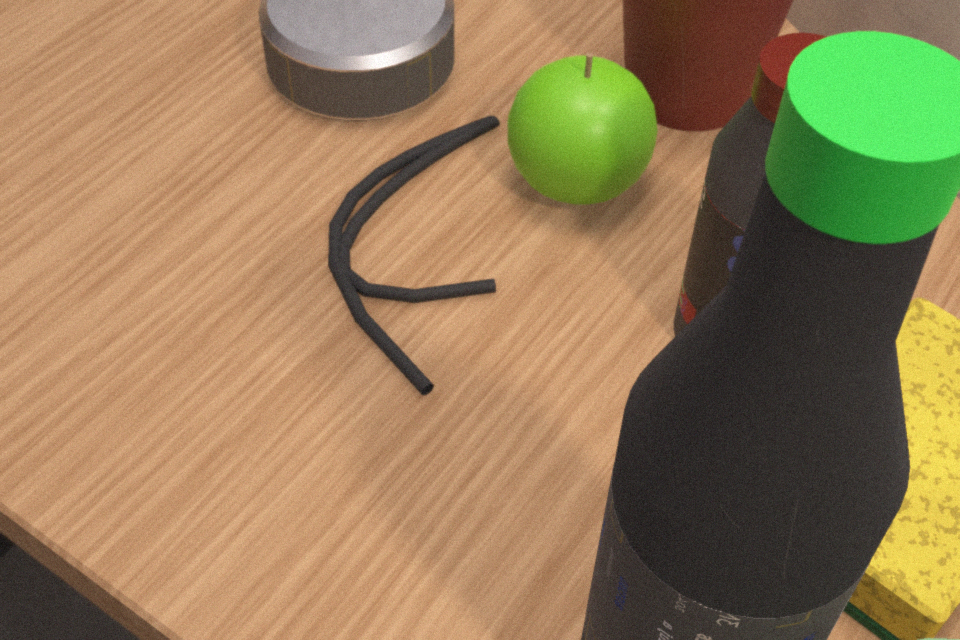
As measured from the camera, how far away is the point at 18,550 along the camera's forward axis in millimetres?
1314

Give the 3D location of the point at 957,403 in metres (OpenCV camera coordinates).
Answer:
(0.157, 0.027, 0.392)

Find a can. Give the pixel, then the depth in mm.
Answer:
(358, 54), 492 mm

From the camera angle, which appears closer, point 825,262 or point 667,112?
point 825,262

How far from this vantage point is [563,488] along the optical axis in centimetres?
40.3

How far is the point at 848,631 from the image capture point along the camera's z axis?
1.219ft

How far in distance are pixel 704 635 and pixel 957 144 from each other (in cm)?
13.1

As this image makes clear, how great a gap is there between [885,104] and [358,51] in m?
0.344

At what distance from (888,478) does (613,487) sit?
2.41 inches

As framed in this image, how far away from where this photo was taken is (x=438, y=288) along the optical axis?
45.1 cm

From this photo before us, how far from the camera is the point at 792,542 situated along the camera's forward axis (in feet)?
0.752

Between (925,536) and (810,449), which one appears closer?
(810,449)

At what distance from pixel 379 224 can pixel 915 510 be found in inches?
9.03

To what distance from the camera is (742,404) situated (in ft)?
0.715

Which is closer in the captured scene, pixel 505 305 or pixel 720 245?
pixel 720 245

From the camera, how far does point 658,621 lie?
0.268m

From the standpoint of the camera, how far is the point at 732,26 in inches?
18.31

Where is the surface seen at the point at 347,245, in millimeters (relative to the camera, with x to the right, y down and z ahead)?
(-52, -29, 465)
